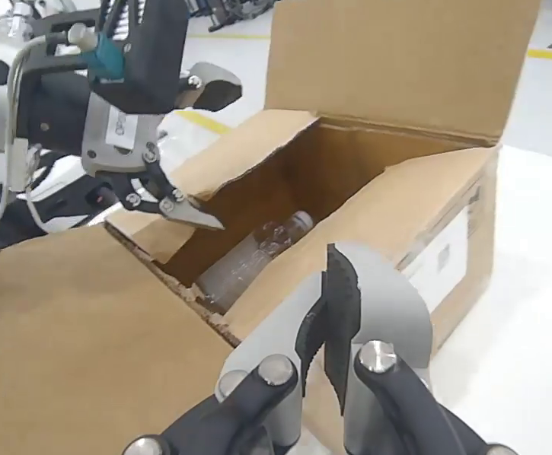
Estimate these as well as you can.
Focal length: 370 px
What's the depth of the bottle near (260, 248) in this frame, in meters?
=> 0.463 m from the camera.
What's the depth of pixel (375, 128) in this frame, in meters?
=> 0.352 m from the camera.
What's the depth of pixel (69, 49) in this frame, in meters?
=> 0.231 m from the camera.
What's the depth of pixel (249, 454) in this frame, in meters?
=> 0.073 m from the camera.
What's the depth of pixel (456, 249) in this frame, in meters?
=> 0.268 m from the camera.
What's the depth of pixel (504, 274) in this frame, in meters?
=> 0.355 m from the camera.
